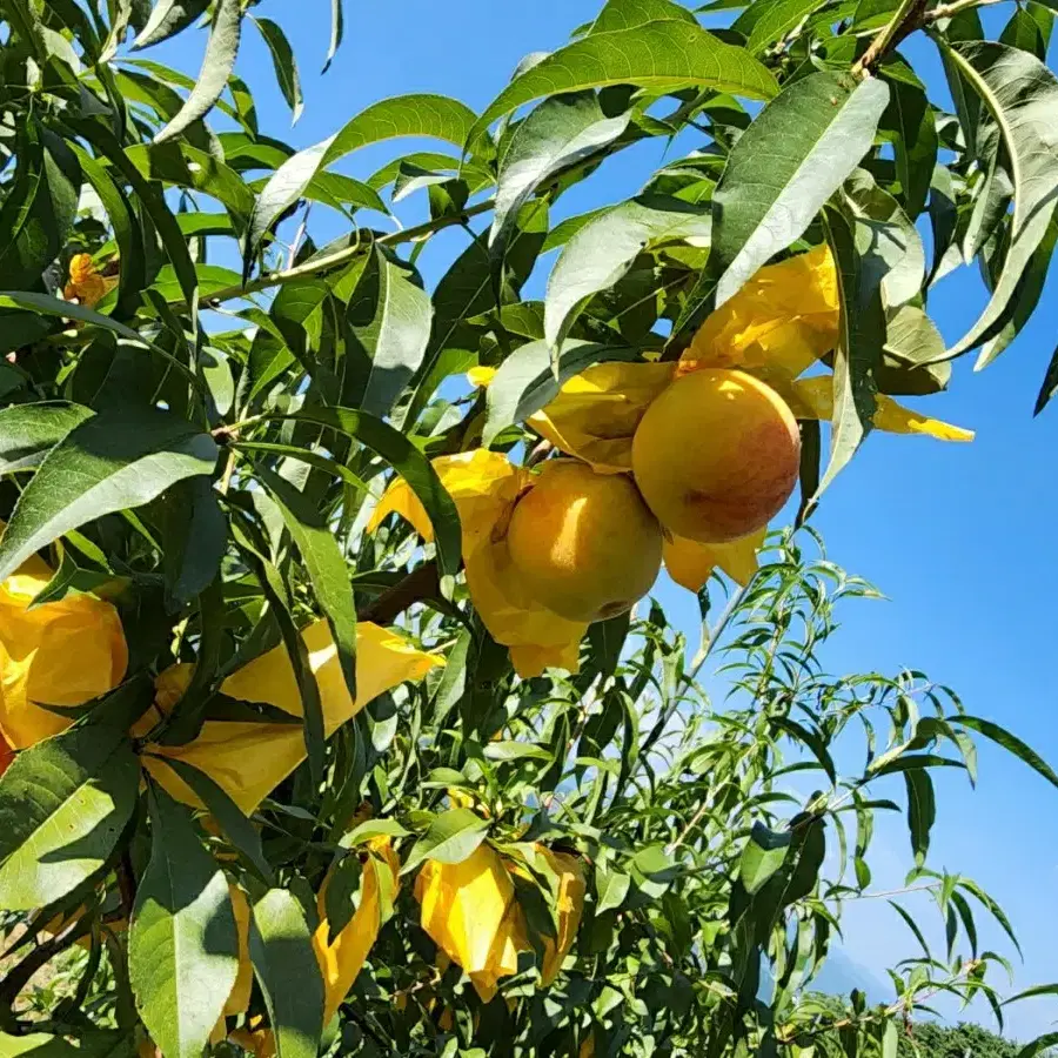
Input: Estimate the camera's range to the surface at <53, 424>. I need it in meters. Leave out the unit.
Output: 0.669
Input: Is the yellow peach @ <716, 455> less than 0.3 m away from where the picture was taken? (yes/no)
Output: no
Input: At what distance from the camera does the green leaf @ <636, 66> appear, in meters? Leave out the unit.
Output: 0.648
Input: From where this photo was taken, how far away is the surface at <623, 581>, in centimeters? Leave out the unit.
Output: 73.9
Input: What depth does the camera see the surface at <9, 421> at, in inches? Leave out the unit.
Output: 25.8
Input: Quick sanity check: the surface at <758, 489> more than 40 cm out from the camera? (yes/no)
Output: yes
